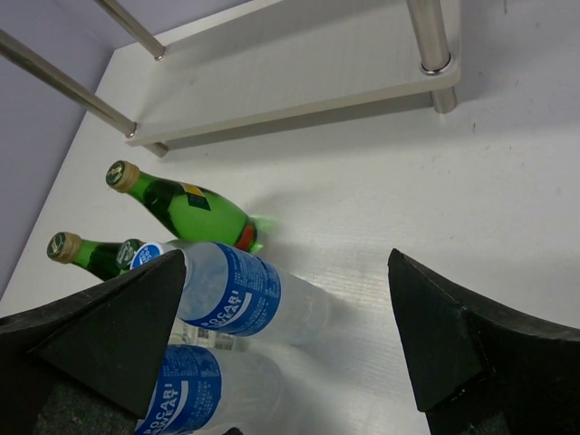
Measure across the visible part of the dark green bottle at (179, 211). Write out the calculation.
Actual size ≈ 5.2 cm
Edges: (172, 233), (189, 185)
Apparent size = √((189 − 172)² + (233 − 185)²) = 51 px
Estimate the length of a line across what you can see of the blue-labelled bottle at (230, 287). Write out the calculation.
Actual size ≈ 5.8 cm
Edges: (217, 329), (243, 251)
Apparent size = √((243 − 217)² + (329 − 251)²) = 82 px
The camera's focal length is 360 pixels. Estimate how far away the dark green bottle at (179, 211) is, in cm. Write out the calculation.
Distance from the camera = focal length × actual size ÷ apparent size = 360 × 5.2 ÷ 51 = 36.7 cm
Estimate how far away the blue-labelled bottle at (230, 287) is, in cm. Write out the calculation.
Distance from the camera = focal length × actual size ÷ apparent size = 360 × 5.8 ÷ 82 = 25.5 cm
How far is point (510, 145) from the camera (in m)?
0.342
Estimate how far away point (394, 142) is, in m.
0.405
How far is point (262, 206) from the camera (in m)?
0.463
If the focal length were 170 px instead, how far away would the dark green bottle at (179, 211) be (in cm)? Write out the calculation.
Distance from the camera = focal length × actual size ÷ apparent size = 170 × 5.2 ÷ 51 = 17.3 cm
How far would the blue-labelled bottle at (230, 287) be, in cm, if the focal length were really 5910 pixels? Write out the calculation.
Distance from the camera = focal length × actual size ÷ apparent size = 5910 × 5.8 ÷ 82 = 418.0 cm
